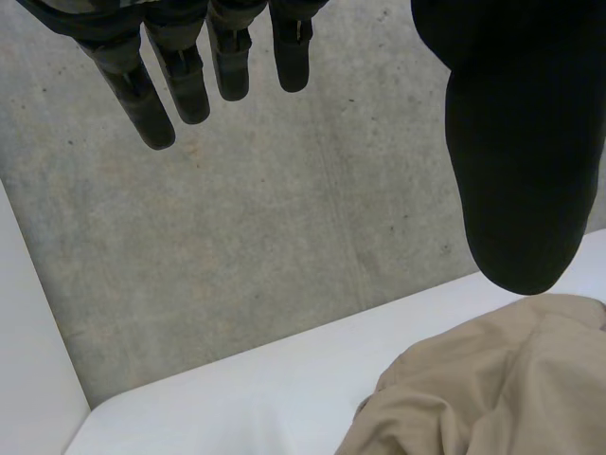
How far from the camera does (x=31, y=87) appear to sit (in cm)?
62.7

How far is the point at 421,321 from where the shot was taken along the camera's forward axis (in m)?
0.669

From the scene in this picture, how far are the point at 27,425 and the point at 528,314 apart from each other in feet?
2.258

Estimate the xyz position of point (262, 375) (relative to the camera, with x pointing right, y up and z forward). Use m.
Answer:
(-0.070, -0.246, 0.629)

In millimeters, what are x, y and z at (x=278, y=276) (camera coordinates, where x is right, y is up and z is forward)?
(-50, -92, 750)

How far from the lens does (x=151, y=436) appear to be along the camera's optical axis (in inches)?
21.44

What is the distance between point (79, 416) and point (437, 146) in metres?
0.857

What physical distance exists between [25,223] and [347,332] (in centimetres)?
61.6

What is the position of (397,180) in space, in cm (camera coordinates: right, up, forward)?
(19.5, 10.5, 77.8)

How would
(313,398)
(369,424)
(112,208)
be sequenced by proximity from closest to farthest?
(369,424)
(313,398)
(112,208)

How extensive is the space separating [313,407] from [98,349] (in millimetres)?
446

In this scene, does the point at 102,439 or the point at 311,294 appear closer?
the point at 102,439

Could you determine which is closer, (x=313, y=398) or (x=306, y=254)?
(x=313, y=398)

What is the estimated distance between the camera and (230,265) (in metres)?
0.728

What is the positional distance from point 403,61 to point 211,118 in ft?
1.320

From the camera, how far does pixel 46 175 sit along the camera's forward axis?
648 millimetres

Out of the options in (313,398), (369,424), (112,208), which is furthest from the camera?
(112,208)

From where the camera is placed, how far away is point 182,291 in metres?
0.716

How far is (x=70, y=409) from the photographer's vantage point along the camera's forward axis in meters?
0.628

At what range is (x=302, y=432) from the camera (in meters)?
0.463

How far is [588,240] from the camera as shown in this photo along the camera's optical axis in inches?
33.37

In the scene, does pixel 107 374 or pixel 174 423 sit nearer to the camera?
pixel 174 423

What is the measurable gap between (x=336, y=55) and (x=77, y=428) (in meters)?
0.819
